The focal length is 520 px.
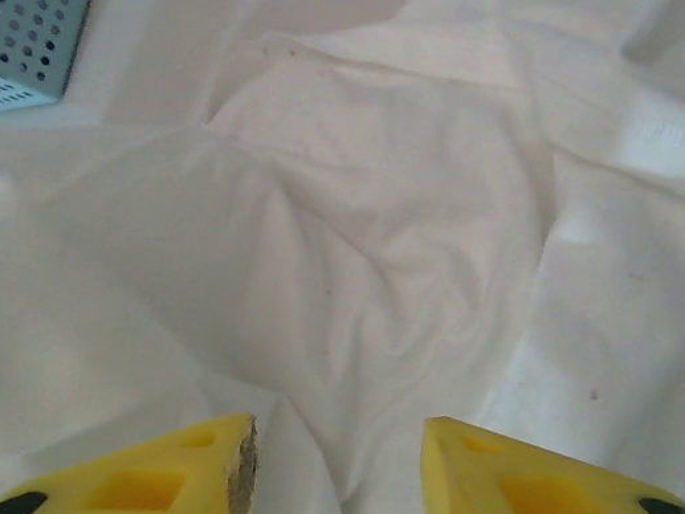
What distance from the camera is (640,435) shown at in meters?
0.16

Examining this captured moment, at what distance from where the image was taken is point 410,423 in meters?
0.22

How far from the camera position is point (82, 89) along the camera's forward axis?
0.45 m

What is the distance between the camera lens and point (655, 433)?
16.8 cm

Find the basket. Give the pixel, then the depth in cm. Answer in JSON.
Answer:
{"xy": [24, 9], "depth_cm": 43.2}

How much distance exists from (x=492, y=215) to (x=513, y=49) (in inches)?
3.05

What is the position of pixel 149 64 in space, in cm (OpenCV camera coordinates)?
(-15.2, -15.1, 40.3)

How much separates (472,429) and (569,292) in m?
0.10

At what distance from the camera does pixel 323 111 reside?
28.8cm

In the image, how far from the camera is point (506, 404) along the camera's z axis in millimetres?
165

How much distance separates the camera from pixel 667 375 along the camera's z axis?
15.9 centimetres

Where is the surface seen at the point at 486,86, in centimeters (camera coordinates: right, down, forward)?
(6.6, -7.7, 23.7)

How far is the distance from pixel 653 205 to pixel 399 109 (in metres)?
0.12

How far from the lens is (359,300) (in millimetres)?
247

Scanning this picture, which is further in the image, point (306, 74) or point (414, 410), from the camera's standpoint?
point (306, 74)

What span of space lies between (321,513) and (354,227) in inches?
5.07

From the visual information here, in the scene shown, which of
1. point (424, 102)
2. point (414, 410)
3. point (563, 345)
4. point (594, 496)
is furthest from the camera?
point (424, 102)

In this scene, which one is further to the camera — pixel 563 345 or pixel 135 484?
pixel 563 345
